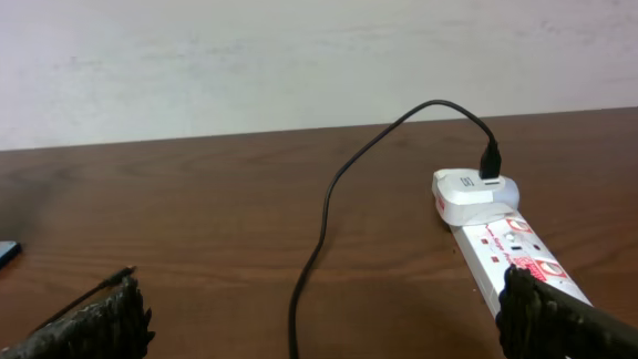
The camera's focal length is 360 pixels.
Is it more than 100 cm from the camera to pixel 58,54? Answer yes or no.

no

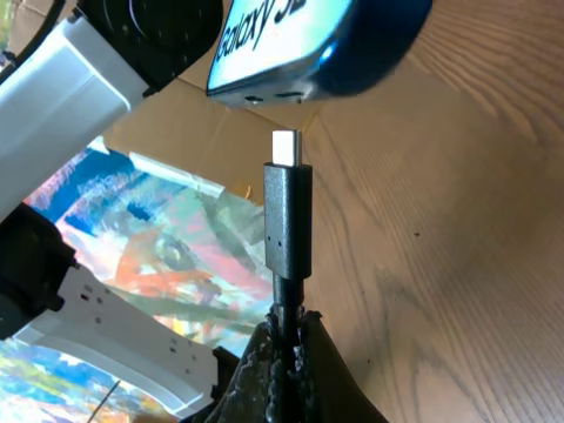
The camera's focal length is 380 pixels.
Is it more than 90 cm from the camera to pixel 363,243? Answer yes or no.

no

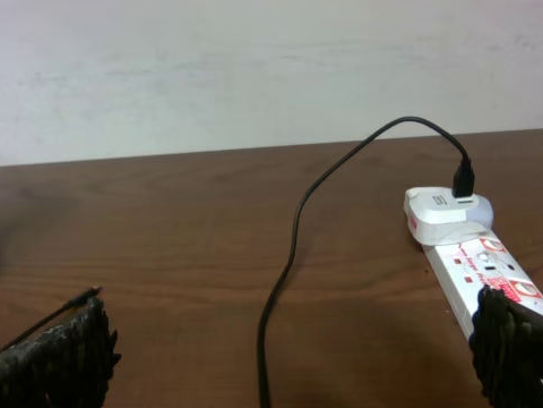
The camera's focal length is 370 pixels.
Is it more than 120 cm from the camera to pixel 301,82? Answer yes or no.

no

